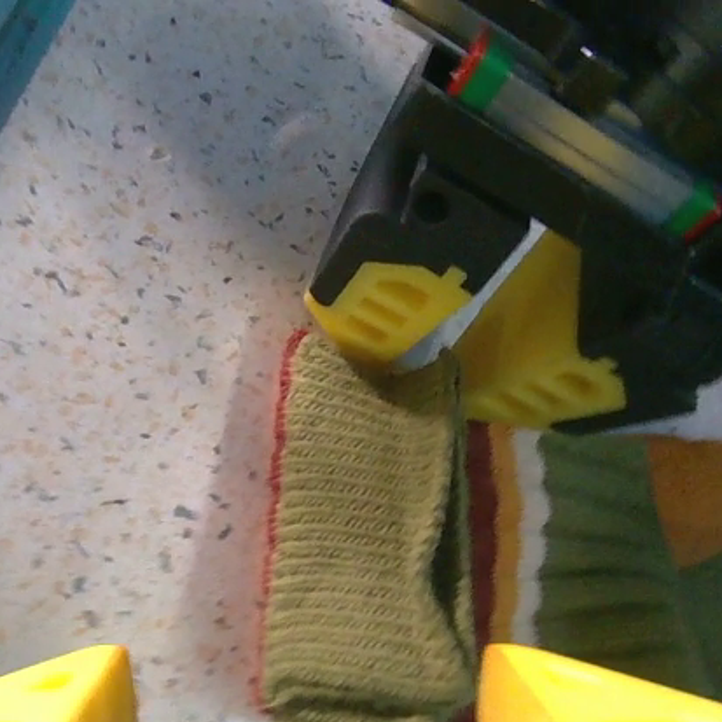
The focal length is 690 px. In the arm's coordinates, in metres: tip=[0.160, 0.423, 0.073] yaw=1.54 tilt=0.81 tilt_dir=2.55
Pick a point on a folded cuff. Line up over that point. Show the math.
Folded cuff: at (373, 560)
Going straight down, the gripper lands at: (165, 640)
Offset right in the image ≈ 0.032 m
Offset up in the image ≈ 0.017 m
Image right, in the arm's axes = (cos(yaw), sin(yaw)) = (cos(1.54), sin(1.54)) = (0.031, 1.000)
Image up, in the arm's axes = (-sin(yaw), cos(yaw)) = (-1.000, 0.031)
Move = offset right × image right + offset up × image up = 0.032 × (0.031, 1.000) + 0.017 × (-1.000, 0.031) = (-0.016, 0.033) m
New position = tip + move = (0.160, 0.423) + (-0.016, 0.033) = (0.144, 0.456) m
Distance to move = √((-0.016)² + 0.033²) = 0.037 m
Lined up already (within 0.02 m)? 0.037 ≥ 0.02, so no
